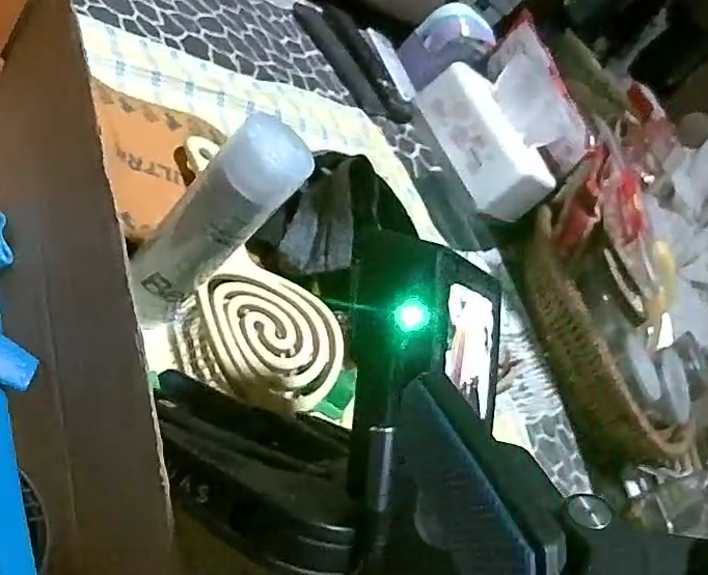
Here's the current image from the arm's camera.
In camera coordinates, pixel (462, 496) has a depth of 9.8 cm.
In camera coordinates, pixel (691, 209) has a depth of 149.6 cm.
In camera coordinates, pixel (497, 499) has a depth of 8.8 cm.
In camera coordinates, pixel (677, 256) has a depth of 143.3 cm.
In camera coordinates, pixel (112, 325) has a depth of 18.3 cm.
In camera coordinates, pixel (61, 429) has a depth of 18.8 cm.
